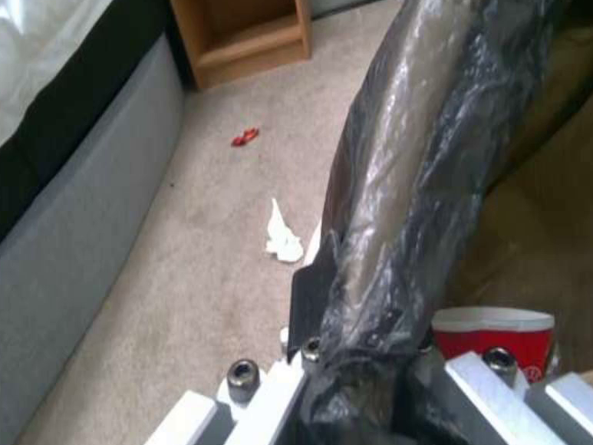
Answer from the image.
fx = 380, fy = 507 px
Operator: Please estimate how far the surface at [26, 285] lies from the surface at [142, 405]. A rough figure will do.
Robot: around 0.24 m
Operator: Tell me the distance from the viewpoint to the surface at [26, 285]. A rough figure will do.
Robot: around 0.61 m
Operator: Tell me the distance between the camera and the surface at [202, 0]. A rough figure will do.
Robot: around 1.37 m
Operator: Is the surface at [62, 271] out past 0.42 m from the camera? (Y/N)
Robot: Y
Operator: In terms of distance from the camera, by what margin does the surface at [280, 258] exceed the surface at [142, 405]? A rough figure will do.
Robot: around 0.12 m
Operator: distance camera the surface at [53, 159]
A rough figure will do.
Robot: around 0.70 m
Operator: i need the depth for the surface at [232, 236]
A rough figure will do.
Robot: around 0.77 m
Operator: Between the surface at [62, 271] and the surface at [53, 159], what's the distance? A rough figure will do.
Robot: around 0.16 m
